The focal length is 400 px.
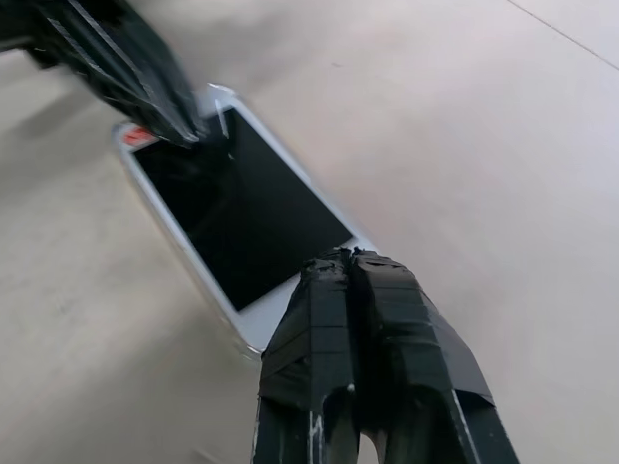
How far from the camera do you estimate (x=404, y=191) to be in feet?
0.55

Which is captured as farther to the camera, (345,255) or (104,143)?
(104,143)

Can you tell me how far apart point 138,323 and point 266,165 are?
8.0 cm

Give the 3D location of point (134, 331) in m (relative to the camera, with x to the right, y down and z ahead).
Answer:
(-0.061, 0.034, 0.135)

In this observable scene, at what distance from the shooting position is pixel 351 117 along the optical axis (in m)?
0.19

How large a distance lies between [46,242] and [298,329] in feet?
0.43

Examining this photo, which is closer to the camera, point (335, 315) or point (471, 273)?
point (335, 315)

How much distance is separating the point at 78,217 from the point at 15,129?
0.189 feet

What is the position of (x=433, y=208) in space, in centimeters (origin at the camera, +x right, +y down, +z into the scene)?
(5.1, -1.0, 16.3)

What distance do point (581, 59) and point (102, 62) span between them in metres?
0.24

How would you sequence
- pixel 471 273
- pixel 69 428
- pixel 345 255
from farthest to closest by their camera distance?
pixel 471 273 > pixel 69 428 > pixel 345 255

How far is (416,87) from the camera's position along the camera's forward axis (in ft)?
0.66

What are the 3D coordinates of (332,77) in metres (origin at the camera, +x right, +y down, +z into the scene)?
(0.012, -0.079, 0.201)

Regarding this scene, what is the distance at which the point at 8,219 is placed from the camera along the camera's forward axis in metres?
0.15

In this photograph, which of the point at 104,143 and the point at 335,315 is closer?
the point at 335,315

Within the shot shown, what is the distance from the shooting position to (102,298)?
0.14m

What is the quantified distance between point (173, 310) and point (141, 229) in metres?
0.04

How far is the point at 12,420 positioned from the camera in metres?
0.12

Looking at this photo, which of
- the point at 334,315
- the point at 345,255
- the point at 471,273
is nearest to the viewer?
the point at 334,315

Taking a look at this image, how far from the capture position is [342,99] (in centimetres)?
19.4

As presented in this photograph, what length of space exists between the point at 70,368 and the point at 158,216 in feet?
0.20

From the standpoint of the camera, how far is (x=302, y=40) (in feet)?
0.70

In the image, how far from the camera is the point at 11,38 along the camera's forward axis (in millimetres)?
144
